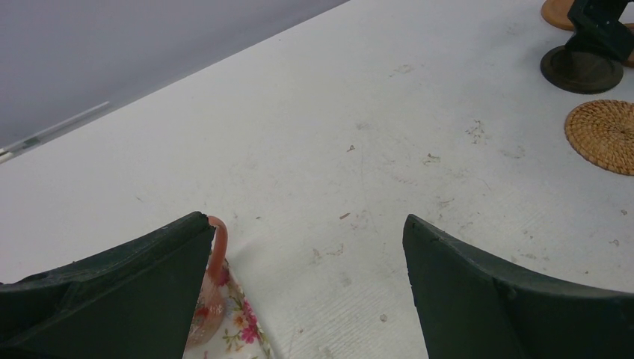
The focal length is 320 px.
Prompt: Check whether the floral-patterned tray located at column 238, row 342 sits less than 500 mm away from the jaw tips.
Response: Yes

